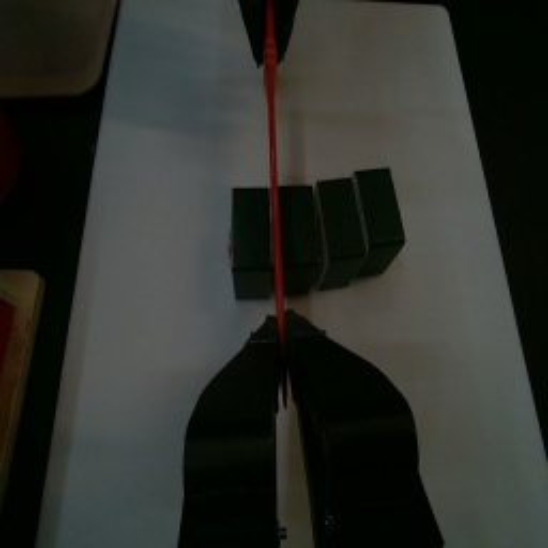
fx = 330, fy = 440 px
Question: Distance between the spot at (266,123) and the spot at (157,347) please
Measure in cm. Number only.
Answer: 13.5

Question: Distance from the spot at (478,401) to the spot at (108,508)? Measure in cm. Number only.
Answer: 19.8

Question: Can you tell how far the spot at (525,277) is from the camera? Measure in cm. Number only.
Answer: 20.6

